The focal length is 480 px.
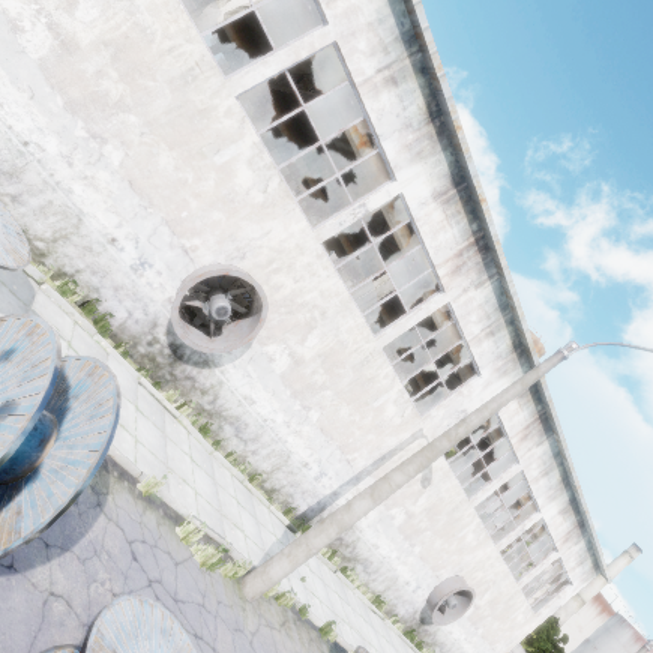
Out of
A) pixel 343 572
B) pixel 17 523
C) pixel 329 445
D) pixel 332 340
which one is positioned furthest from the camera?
pixel 343 572

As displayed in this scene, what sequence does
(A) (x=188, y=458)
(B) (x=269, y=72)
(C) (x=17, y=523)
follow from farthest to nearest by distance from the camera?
1. (A) (x=188, y=458)
2. (B) (x=269, y=72)
3. (C) (x=17, y=523)

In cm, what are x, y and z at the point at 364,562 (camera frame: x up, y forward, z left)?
(-876, 1940, -154)

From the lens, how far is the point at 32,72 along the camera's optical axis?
29.4ft

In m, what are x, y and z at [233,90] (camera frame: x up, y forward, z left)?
(5.13, 10.08, 2.00)

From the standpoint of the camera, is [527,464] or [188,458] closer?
[188,458]

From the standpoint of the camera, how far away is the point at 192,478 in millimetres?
11693

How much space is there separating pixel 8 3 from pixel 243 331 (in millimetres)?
7969

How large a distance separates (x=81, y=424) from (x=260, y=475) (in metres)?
10.3

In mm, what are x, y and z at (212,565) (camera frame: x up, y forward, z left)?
(-4342, 9828, 2048)

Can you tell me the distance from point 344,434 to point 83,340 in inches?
330

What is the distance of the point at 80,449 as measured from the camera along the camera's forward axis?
16.7 feet

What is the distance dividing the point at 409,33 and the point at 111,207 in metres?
7.86

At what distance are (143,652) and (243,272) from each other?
7903mm

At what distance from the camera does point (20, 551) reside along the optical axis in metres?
6.20

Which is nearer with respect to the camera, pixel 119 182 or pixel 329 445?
pixel 119 182

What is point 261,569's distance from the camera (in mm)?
10853

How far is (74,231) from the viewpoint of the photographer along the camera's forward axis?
10558 mm

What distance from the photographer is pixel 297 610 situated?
42.2 ft

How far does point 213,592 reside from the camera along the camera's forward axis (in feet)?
31.7

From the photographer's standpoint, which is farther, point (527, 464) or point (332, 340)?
point (527, 464)

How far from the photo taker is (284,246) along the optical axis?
1220 centimetres

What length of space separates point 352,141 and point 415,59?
155 inches
